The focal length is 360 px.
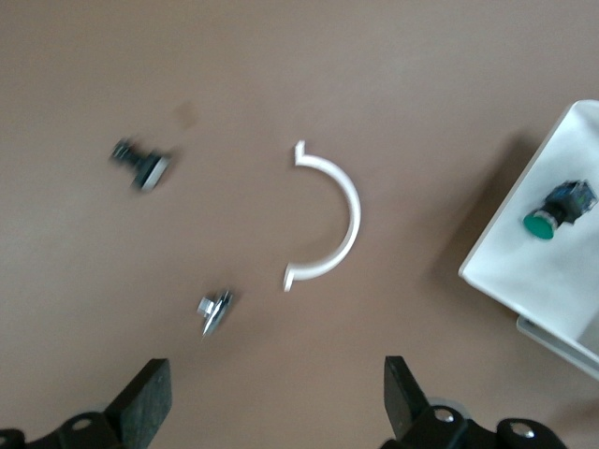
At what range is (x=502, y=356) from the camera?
568 millimetres

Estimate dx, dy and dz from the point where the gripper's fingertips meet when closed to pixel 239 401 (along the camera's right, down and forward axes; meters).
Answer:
(-0.083, 0.193, 0.368)

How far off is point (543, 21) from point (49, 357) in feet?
2.696

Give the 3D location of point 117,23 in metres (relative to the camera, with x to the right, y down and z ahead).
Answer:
(-0.227, -0.252, 0.442)

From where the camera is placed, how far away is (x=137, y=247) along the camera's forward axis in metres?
0.484

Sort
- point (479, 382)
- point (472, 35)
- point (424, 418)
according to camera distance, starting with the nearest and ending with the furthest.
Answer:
point (424, 418) < point (472, 35) < point (479, 382)

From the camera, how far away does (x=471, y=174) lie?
51.9cm

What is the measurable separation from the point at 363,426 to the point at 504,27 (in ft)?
2.013

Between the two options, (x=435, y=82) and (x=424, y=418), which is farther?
(x=435, y=82)

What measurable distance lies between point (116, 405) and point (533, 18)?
0.636 metres

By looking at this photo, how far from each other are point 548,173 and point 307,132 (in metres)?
0.320

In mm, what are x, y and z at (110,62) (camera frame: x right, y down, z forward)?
(-238, -207, 447)

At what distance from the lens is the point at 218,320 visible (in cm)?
49.8

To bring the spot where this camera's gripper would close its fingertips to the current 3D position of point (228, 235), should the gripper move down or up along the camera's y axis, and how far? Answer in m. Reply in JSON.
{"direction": "up", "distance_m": 0.053}

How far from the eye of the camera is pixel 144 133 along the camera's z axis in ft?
1.521

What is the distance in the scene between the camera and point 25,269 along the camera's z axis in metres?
0.473

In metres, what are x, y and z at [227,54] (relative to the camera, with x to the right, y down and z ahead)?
(-0.095, -0.222, 0.461)

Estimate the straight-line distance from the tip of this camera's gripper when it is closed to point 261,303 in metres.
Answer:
0.355

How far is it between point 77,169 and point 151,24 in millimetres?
205

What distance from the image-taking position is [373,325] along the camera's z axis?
0.537 m

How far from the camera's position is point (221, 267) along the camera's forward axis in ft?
1.640

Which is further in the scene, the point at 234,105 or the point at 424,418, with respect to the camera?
the point at 234,105

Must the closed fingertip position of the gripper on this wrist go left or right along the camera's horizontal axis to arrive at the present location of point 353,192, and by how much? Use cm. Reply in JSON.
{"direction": "right", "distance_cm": 7.9}

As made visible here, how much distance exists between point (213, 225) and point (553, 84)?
517 mm

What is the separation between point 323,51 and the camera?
1.549 ft

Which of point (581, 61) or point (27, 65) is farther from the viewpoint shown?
point (581, 61)

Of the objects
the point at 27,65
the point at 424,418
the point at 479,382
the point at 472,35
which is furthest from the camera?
the point at 479,382
